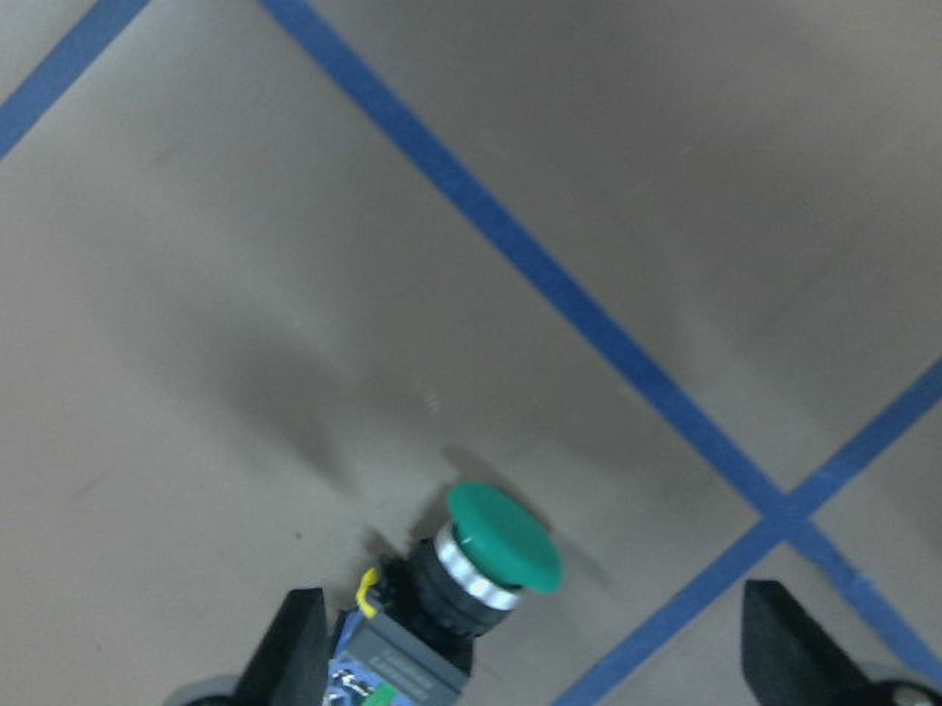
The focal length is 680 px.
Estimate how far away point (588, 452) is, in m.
0.204
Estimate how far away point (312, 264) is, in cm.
19.6
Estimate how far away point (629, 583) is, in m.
0.210
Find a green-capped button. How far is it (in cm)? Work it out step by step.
Location: (498, 536)
Opposite edges: (452, 490), (553, 591)
Size in pixels = sqrt((553 - 452)^2 + (591 - 490)^2) = 143 px
Real size: about 3.9 cm
Distance = focal length * real size / size in pixels = 680 * 3.9 / 143 = 18.5 cm
